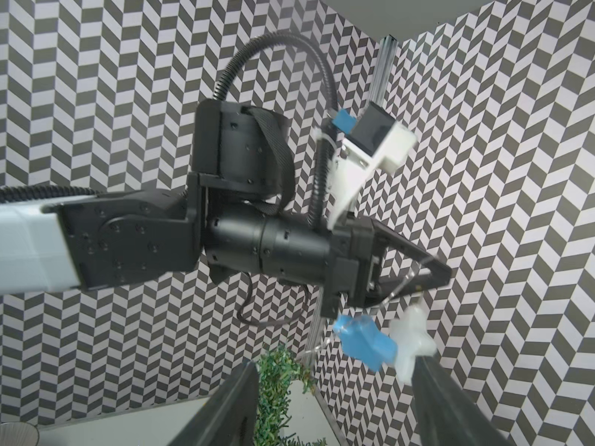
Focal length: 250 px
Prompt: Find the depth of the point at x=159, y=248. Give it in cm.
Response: 18.2 centimetres.

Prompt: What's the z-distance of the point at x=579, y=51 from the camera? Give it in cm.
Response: Roughly 34.0 centimetres.

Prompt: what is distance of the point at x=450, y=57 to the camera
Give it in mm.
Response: Close to 521 millimetres.

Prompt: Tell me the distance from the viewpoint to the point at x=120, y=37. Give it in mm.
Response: The camera is 482 millimetres from the point at x=120, y=37.

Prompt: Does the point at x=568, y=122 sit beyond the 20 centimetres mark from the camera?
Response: yes

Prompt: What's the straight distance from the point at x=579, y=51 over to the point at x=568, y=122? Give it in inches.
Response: My estimate is 3.7 inches.

